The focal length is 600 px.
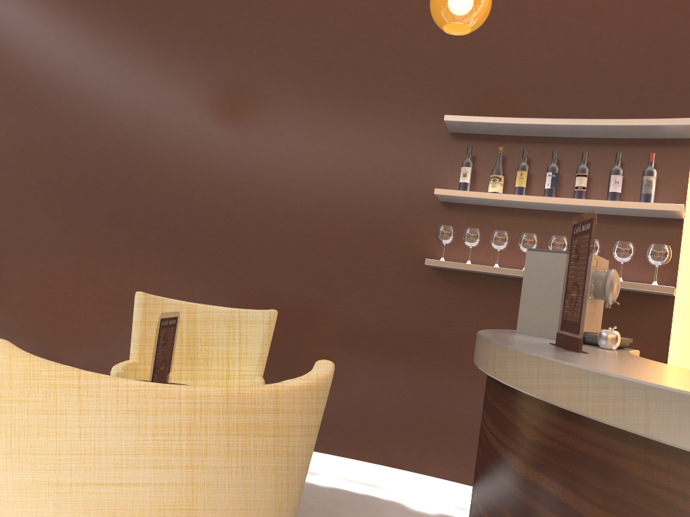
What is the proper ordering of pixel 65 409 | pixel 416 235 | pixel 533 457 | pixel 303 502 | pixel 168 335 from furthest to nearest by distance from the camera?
pixel 416 235 > pixel 303 502 > pixel 168 335 > pixel 533 457 > pixel 65 409

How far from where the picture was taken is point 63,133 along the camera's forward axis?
4015 millimetres

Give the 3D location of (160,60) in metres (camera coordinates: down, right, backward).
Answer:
(-1.34, -1.26, -4.06)

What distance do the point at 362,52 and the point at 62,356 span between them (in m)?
2.83

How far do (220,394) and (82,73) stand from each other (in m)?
3.65

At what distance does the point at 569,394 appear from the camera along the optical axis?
128 cm

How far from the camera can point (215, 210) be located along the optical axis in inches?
158

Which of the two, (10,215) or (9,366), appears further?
(10,215)

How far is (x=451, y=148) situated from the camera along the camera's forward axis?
12.4 feet

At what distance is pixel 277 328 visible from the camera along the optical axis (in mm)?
3930

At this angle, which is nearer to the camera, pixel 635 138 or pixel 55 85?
pixel 635 138

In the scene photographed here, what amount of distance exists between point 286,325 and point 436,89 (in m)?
1.81

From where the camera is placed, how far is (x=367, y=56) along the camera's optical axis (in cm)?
395

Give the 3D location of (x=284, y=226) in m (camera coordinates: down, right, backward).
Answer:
(-0.21, -0.40, -3.96)

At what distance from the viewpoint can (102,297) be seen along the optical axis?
3987 millimetres

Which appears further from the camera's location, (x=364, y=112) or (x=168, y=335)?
(x=364, y=112)

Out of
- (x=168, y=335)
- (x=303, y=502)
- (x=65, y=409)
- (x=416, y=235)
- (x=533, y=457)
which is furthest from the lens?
(x=416, y=235)

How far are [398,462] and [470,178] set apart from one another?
180 cm

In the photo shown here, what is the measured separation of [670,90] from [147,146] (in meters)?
3.23

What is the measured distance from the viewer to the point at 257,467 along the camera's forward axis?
1.15 meters

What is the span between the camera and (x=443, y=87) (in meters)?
3.82

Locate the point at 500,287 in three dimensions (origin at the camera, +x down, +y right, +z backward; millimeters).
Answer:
(173, 944, -3617)

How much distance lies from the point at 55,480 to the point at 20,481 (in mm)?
68
